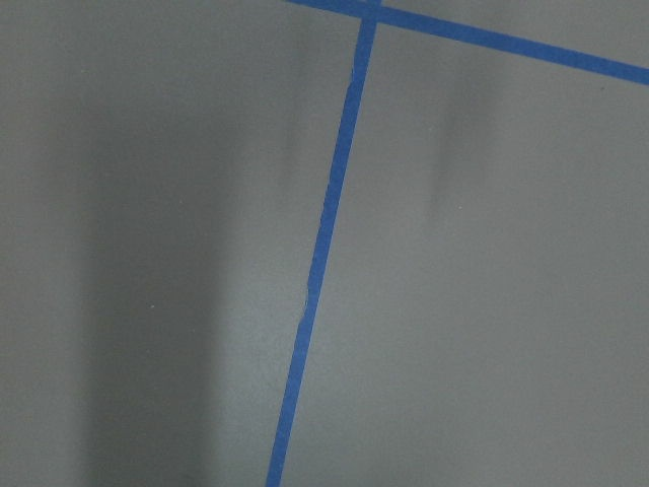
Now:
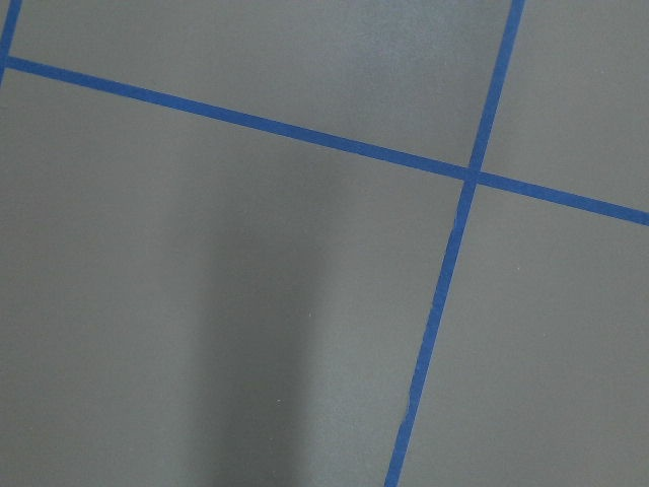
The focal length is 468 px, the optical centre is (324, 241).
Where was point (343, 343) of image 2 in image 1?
[226, 230]
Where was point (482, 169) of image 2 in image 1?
[382, 4]
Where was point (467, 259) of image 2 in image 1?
[370, 119]
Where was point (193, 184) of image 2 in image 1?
[10, 35]
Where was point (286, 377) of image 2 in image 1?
[160, 276]
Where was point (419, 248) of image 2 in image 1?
[310, 108]
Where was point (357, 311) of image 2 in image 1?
[240, 191]
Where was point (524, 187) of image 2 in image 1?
[435, 24]
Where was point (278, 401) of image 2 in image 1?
[153, 304]
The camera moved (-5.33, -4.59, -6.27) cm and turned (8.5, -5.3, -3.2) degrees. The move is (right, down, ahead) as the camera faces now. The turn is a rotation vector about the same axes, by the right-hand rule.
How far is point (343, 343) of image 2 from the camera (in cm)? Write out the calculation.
Match in image 1: (226, 230)
Lens distortion: small
Without the rotation = (226, 230) rotated by (-8.5, 5.3, 3.2) degrees = (269, 295)
Disparity in x = 269 - 343 = -74 px
Pixels from centre = 269 - 324 = -55 px
Depth = (focal length × move right - pixels from centre × move ahead) / disparity = (468 × (-5.33) - (-55) × (-6.27)) / (-74) = (-2494.44 - 344.85) / (-74) = -2839.29 / (-74) = 38.4 cm
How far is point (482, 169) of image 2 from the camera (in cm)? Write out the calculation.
Match in image 1: (382, 4)
Lens distortion: small
Without the rotation = (382, 4) rotated by (-8.5, 5.3, 3.2) degrees = (433, 87)
Disparity in y = 87 - 169 = -82 px
Pixels from centre = 87 - 241 = -154 px
Depth = (focal length × move down - pixels from centre × move ahead) / disparity = (468 × (-4.59) - (-154) × (-6.27)) / (-82) = (-2148.12 - 965.58) / (-82) = -3113.7 / (-82) = 38.0 cm
